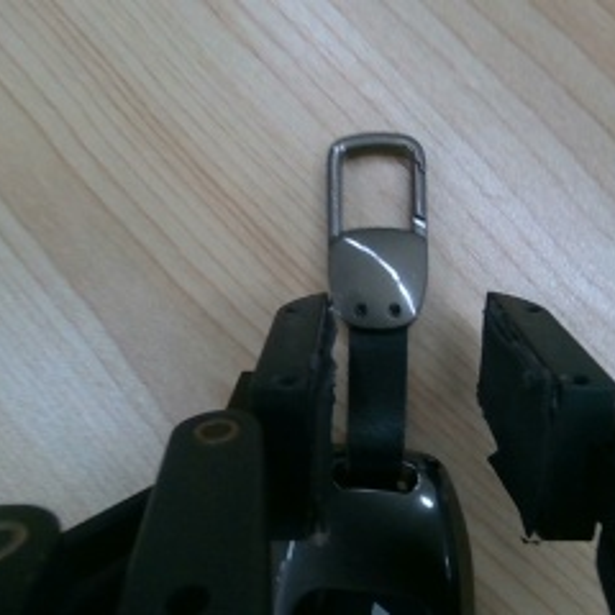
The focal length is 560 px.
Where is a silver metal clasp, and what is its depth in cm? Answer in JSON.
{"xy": [377, 257], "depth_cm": 11.4}
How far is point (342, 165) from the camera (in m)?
0.122
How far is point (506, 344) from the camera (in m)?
0.085
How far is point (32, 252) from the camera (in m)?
0.127
